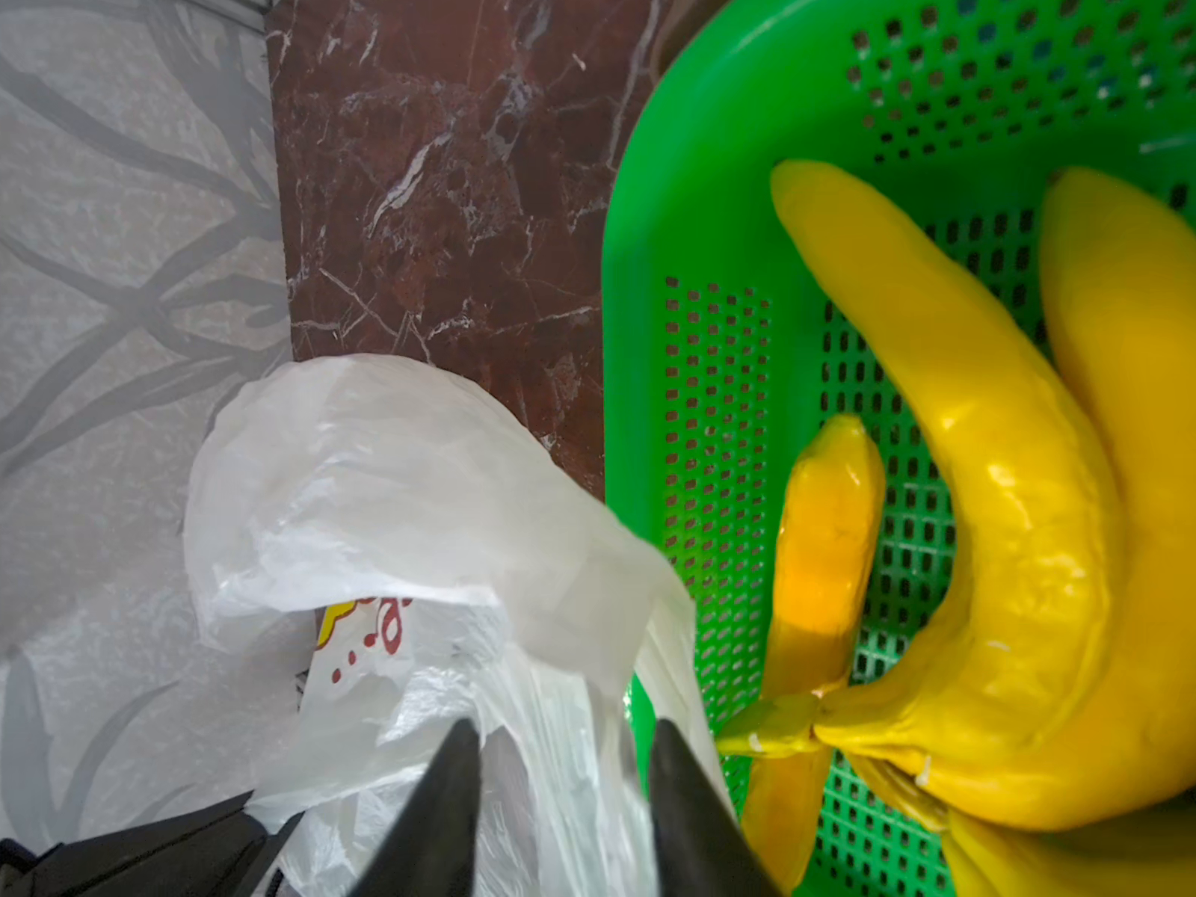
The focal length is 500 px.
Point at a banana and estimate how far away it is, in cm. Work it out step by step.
Pixel: (1002, 667)
Endpoints: (938, 249), (979, 759)
Apparent size = sqrt((979 - 938)**2 + (759 - 249)**2) = 512 px
Physical size ~ 13.8 cm
Distance from the camera = focal length * physical size / apparent size = 500 * 13.8 / 512 = 13.5 cm
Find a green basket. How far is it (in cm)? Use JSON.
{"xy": [951, 98], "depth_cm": 15.2}
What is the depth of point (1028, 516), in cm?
12.8
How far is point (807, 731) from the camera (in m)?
0.186
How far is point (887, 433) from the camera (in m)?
0.204
